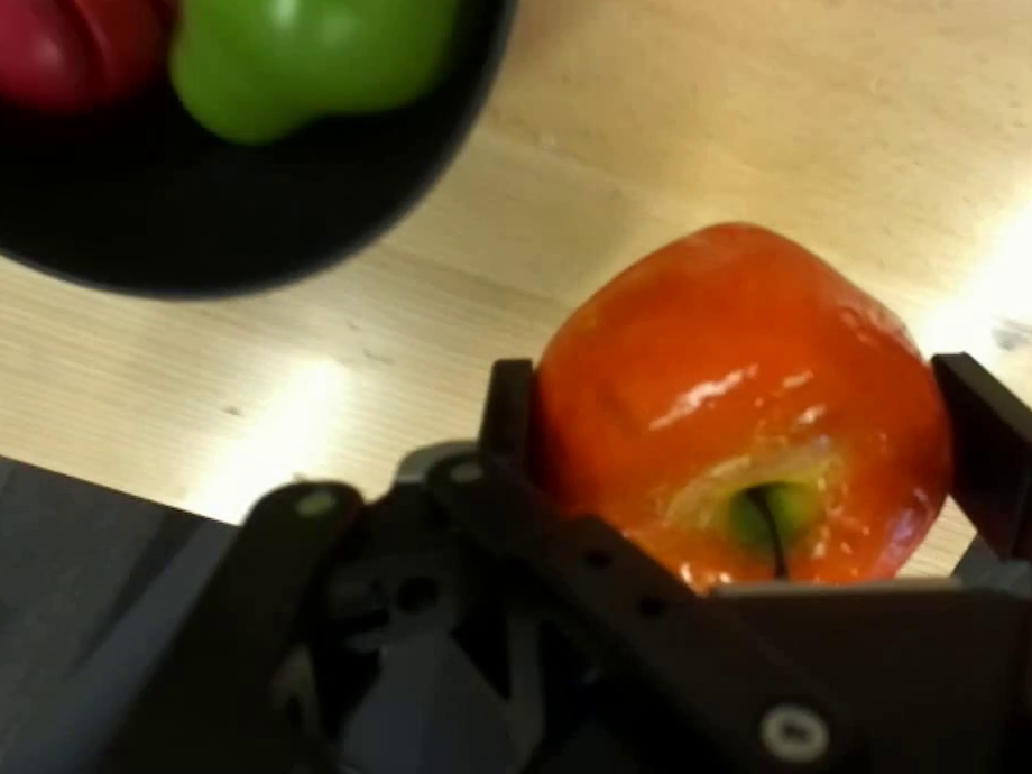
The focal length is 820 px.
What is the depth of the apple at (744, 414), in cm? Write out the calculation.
Actual span ≈ 7.4 cm
Opposite edges: (570, 314), (932, 522)
Span in pixels = √((932 − 570)² + (522 − 314)²) = 418 px
Distance = focal length × actual span ÷ span in pixels = 820 × 7.4 ÷ 418 = 14.5 cm
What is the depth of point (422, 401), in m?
0.279
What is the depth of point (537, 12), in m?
0.235
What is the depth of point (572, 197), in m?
0.253
